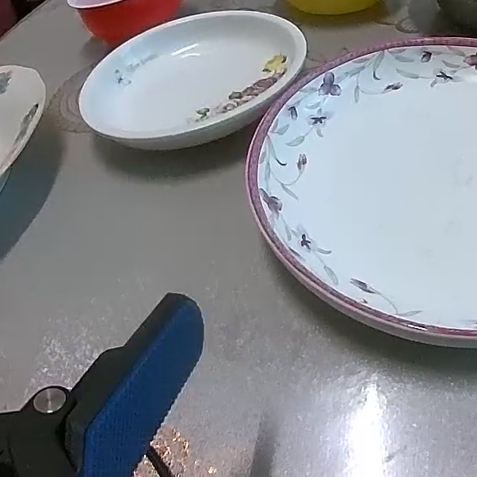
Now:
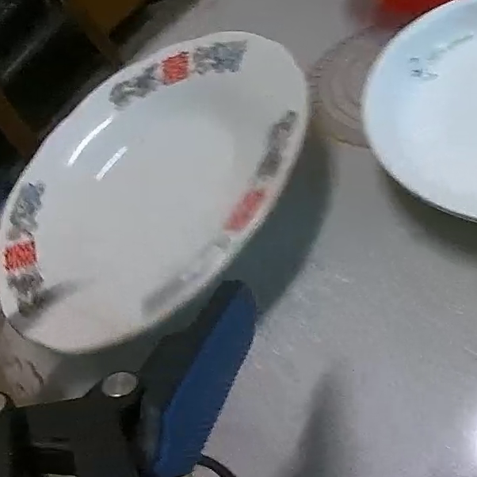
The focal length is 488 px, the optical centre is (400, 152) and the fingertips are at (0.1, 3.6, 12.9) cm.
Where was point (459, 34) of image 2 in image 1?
[148, 53]
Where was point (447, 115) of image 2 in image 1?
[137, 105]
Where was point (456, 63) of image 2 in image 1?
[145, 72]
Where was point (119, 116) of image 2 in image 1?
out of view
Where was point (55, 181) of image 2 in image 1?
out of view
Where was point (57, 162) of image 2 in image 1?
out of view
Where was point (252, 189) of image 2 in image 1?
[10, 153]
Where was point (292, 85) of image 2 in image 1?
[38, 91]
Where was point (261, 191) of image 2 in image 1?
[14, 149]
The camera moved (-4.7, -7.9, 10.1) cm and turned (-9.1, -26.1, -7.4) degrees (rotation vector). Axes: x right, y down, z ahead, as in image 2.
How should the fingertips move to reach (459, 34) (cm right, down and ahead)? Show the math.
Same point in image 1: (148, 53)
Lens distortion: too large to triangulate
Depth by eye ≈ 25.3 cm
Right of the camera ≈ 3.1 cm
Down from the camera ≈ -6.3 cm
Offset = (right, down, depth) - fingertips = (3.1, -6.3, 25.3) - (0.1, 3.6, 12.9) = (3.0, -9.9, 12.4) cm
Would closing now pinch that exact spot? no
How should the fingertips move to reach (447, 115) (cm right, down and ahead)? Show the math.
Same point in image 1: (137, 105)
Lens distortion: too large to triangulate
Depth by eye ≈ 22.7 cm
Right of the camera = (x - centre x) × depth / focal length = (447 - 400) × 22.7 / 488 = 2.2 cm
Down from the camera = (y - centre y) × depth / focal length = (115 - 152) × 22.7 / 488 = -1.7 cm
Offset = (right, down, depth) - fingertips = (2.2, -1.7, 22.7) - (0.1, 3.6, 12.9) = (2.1, -5.3, 9.8) cm
Would closing now pinch that exact spot? no
